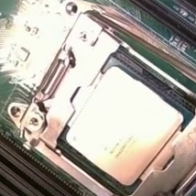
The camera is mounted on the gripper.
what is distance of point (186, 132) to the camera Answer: approximately 14.8 cm
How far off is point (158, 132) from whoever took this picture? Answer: approximately 15.1 cm
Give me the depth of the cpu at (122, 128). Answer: approximately 15.6 cm
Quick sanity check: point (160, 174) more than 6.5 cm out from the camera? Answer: yep
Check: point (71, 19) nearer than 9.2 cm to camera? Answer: nope
